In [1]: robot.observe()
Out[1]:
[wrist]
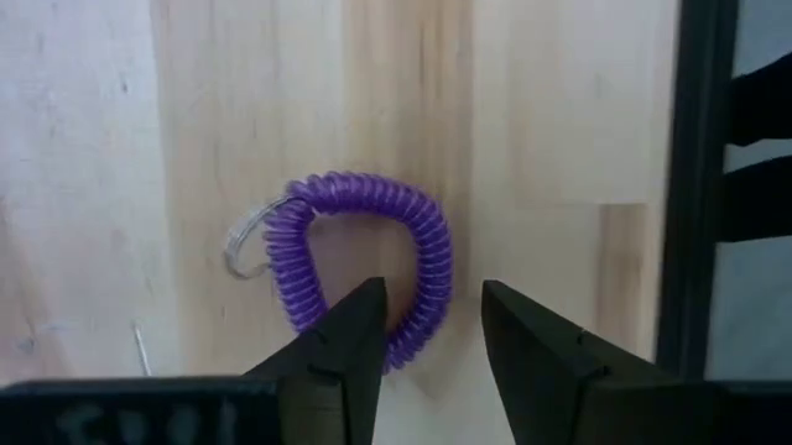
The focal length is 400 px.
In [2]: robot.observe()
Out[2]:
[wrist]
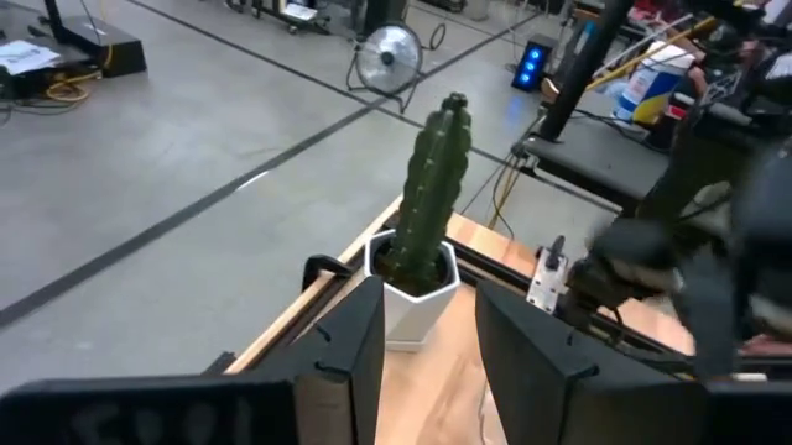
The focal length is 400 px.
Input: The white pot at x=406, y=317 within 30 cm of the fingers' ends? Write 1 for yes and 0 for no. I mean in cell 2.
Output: 0
